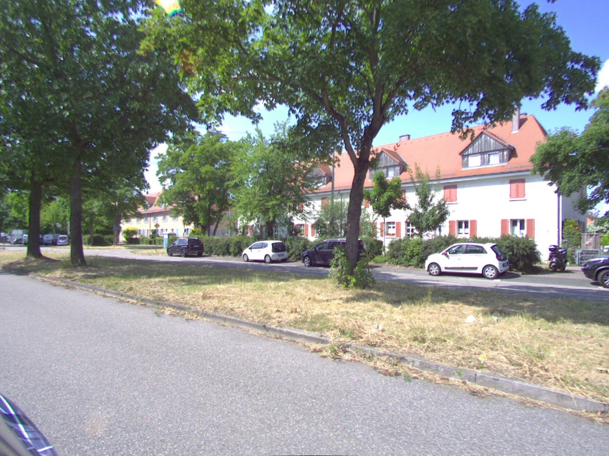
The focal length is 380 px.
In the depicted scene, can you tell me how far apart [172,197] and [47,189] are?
19700 millimetres

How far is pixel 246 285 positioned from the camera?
9632 millimetres

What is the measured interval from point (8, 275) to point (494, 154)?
30.6 meters

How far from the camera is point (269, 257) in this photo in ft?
83.6

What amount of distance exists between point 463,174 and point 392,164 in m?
7.45

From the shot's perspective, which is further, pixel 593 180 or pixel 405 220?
pixel 405 220

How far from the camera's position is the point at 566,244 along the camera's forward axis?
80.5ft

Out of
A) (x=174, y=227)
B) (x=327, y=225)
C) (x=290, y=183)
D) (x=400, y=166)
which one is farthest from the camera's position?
(x=174, y=227)

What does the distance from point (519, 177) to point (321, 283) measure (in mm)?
22791

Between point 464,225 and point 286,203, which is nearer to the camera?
point 286,203

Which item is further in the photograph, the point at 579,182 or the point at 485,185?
the point at 485,185

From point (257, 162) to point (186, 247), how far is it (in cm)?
1009

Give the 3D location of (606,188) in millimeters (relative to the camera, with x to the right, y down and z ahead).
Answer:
(15616, -1996, 19222)

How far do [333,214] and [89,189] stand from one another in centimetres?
1502

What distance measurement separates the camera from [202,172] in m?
35.1

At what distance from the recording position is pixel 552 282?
47.7ft

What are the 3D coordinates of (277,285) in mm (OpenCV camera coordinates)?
(-676, 1382, 9463)

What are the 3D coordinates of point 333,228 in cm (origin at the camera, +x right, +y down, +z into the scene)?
(210, 6, 2680)

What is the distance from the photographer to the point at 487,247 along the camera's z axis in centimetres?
1635

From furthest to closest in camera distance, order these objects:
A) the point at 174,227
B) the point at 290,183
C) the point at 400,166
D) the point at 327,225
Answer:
the point at 174,227 → the point at 400,166 → the point at 290,183 → the point at 327,225

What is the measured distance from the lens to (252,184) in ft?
94.7

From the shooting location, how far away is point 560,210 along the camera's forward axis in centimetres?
2487

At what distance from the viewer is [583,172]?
16.4 metres
